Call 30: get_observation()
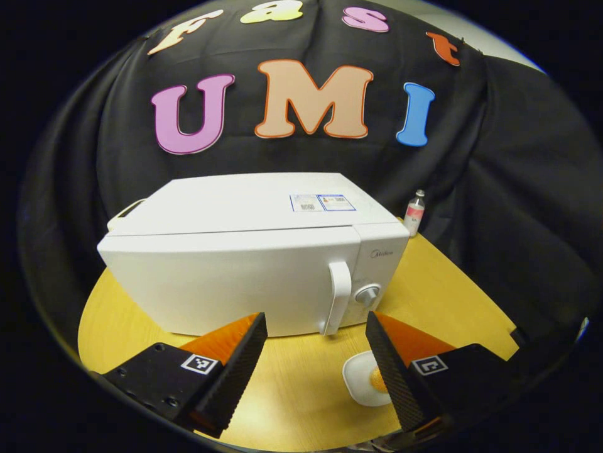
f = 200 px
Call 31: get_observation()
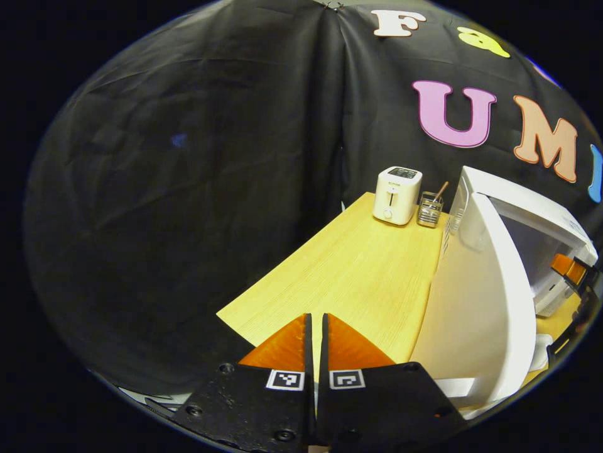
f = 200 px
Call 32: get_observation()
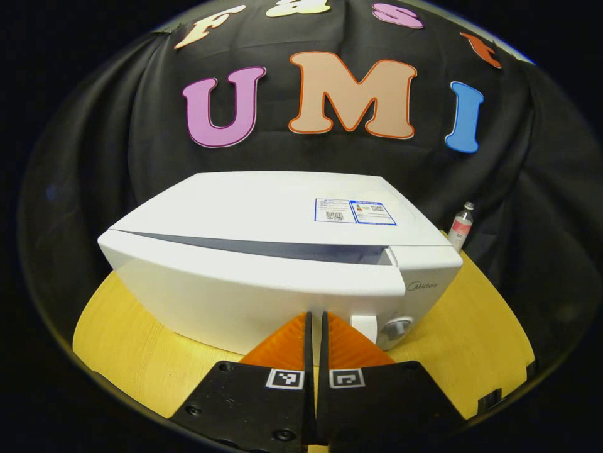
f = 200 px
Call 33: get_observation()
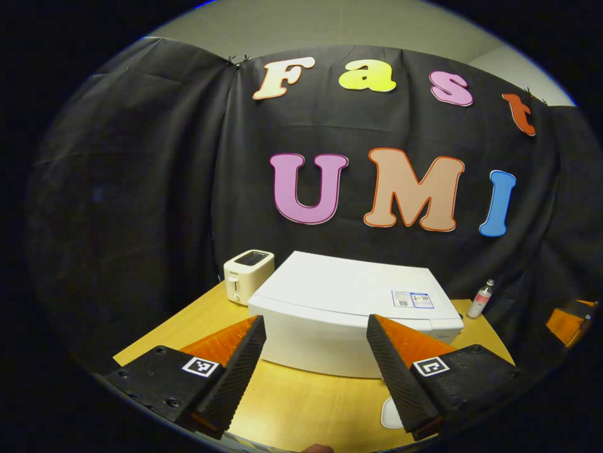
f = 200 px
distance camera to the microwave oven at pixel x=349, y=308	31.8 cm
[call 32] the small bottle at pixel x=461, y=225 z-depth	42.1 cm
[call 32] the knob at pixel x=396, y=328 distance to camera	18.7 cm
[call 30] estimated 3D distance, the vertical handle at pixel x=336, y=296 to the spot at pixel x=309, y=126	53.2 cm
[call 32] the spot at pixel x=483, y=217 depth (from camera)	52.9 cm
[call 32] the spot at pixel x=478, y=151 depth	41.1 cm
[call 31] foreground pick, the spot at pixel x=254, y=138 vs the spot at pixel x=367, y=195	The spot at pixel x=254, y=138
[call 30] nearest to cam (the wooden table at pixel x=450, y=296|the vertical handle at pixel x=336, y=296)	The vertical handle
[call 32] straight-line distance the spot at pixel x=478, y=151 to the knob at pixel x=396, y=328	65.2 cm
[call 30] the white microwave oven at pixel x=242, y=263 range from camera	20.1 cm
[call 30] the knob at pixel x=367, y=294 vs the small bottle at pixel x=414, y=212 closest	The knob
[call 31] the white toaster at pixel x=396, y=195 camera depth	54.6 cm
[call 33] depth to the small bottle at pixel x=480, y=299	44.2 cm
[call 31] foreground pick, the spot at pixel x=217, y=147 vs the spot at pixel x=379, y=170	The spot at pixel x=217, y=147
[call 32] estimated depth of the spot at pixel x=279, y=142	53.2 cm
